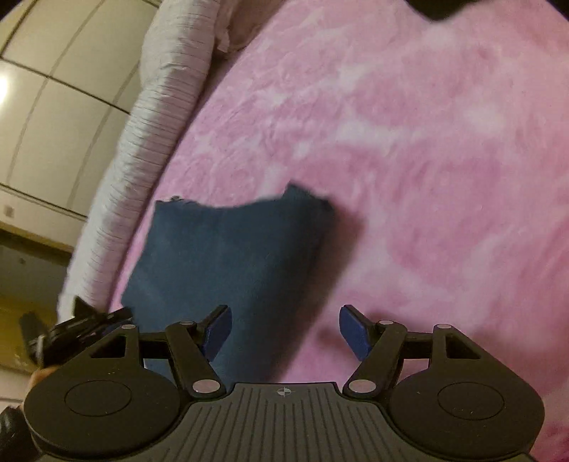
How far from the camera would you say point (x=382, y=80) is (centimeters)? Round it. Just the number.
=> 21
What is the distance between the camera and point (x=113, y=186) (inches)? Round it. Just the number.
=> 21
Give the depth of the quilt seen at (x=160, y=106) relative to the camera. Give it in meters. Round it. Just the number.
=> 0.48
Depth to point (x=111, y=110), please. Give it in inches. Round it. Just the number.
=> 55
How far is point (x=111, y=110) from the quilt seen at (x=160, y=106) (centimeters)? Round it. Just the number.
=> 143
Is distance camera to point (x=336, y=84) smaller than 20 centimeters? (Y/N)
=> N
